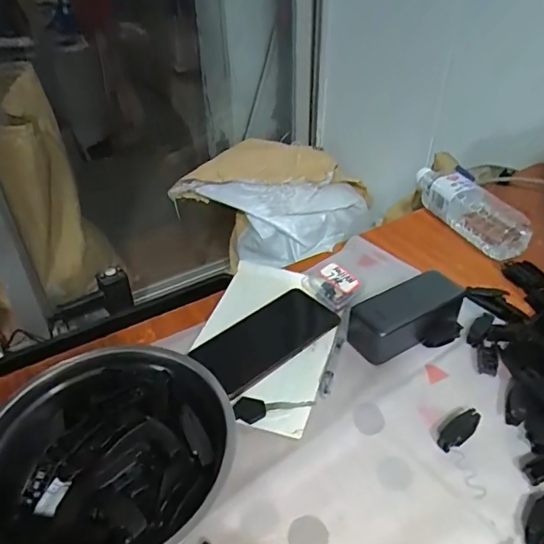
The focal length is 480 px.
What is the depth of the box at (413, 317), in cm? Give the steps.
Endpoints: (350, 344), (459, 285)
True span ≈ 14.1 cm
Span in pixels = sqrt((459 - 350)^2 + (344 - 285)^2) = 124 px
Distance from the camera = focal length * true span / span in pixels = 480 * 14.1 / 124 = 54.6 cm
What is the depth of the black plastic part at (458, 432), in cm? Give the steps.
Endpoints: (439, 447), (479, 413)
True span ≈ 4.9 cm
Span in pixels = sqrt((479 - 439)^2 + (447 - 413)^2) = 52 px
Distance from the camera = focal length * true span / span in pixels = 480 * 4.9 / 52 = 45.2 cm
